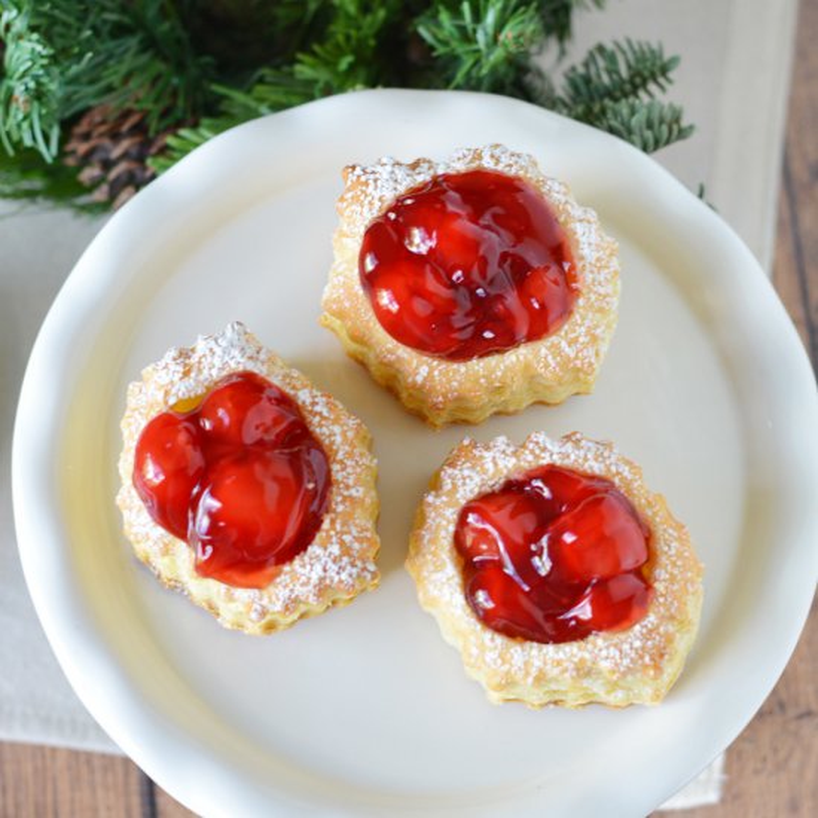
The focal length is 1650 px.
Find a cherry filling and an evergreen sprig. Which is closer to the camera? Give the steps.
Cherry filling: pixel (235, 479), depth ≈ 43.1 cm
Evergreen sprig: pixel (625, 94), depth ≈ 48.9 cm
Compare the depths: 43.1 < 48.9
Closer: cherry filling
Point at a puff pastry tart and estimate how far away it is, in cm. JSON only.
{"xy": [249, 484], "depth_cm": 43.1}
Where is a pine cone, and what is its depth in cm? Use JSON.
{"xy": [112, 152], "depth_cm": 50.8}
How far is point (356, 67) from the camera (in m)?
0.496
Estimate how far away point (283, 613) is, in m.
0.450
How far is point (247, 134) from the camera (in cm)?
49.0
